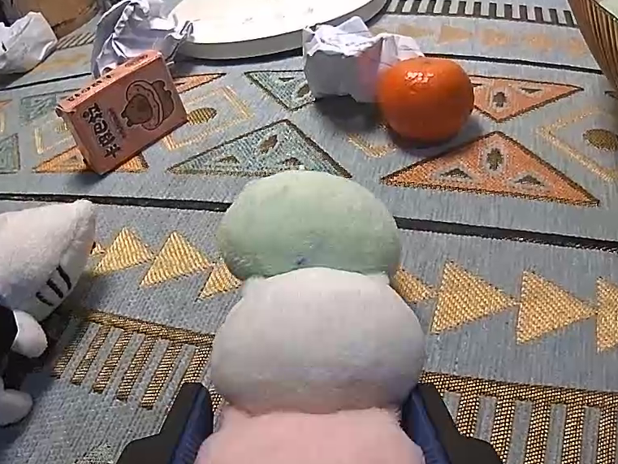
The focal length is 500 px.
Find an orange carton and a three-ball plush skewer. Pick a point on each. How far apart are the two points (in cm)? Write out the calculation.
Orange carton: pixel (123, 110), depth ≈ 22.8 cm
Three-ball plush skewer: pixel (314, 342), depth ≈ 10.8 cm
Gap in the image plane ≈ 13.0 cm
Depth gap = 22.8 - 10.8 = 12.0 cm
Distance = √(gap in the image plane² + depth gap²) = √(13.0² + 12.0²) = 17.7 cm
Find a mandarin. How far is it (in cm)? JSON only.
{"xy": [424, 98], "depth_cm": 18.8}
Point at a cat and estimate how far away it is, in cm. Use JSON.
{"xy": [38, 253], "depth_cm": 15.6}
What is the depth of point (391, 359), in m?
0.110
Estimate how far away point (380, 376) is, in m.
0.109
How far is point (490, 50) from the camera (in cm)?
25.2
